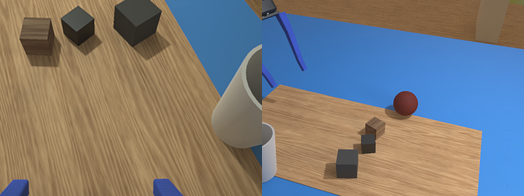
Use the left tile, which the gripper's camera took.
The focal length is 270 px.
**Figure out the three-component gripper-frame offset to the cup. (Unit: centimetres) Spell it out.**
Eleven centimetres to the right, four centimetres up and five centimetres forward.

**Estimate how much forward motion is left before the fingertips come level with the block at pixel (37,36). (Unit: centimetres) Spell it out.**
Fifteen centimetres.

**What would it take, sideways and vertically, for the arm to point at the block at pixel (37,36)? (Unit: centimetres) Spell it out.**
Six centimetres to the left and ten centimetres up.

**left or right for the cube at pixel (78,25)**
Left.

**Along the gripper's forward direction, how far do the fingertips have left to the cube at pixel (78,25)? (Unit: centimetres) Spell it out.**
Sixteen centimetres.

